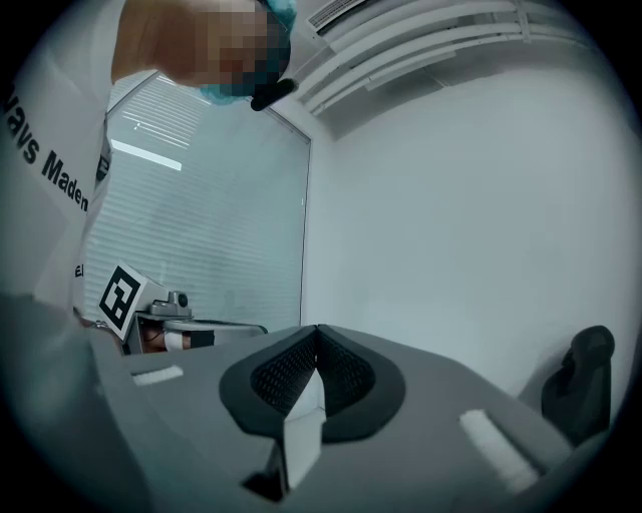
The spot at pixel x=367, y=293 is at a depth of 816 mm.
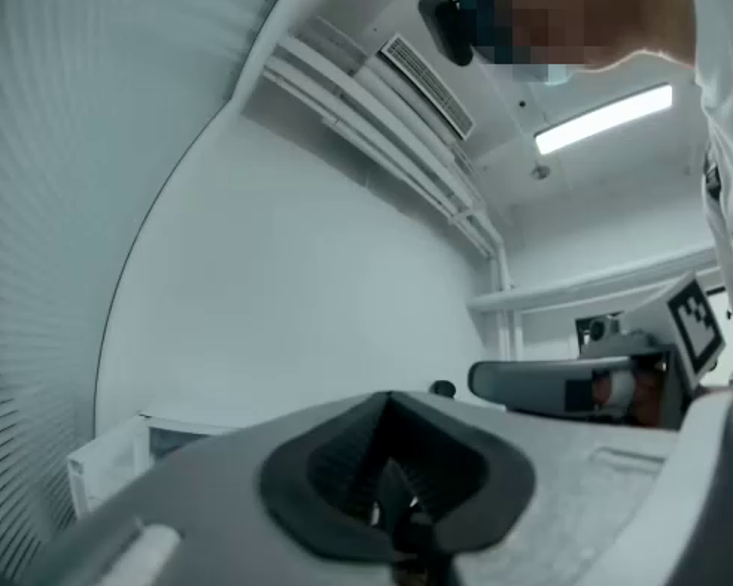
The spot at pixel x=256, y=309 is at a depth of 1114 mm.
